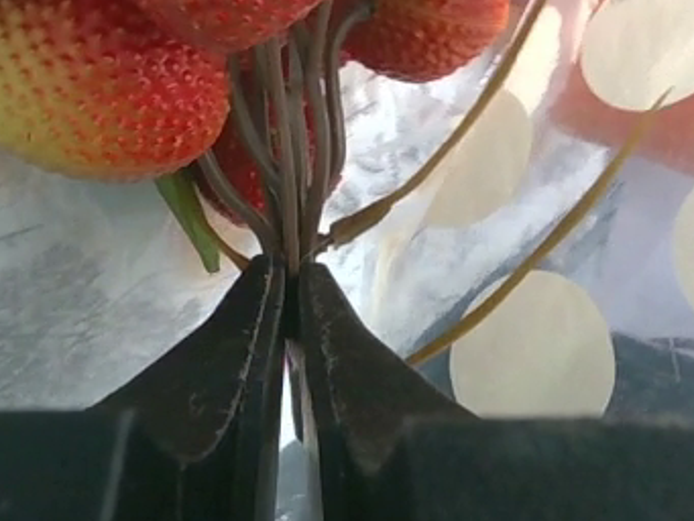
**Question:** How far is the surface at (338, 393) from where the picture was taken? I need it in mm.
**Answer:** 87

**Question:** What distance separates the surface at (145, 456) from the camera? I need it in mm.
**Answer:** 40

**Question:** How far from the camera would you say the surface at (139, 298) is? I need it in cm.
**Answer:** 20.3

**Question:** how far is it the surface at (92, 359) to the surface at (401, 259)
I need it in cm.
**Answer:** 17.7

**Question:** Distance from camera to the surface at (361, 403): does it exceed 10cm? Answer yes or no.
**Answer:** No

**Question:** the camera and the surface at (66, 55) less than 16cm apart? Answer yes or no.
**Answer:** Yes

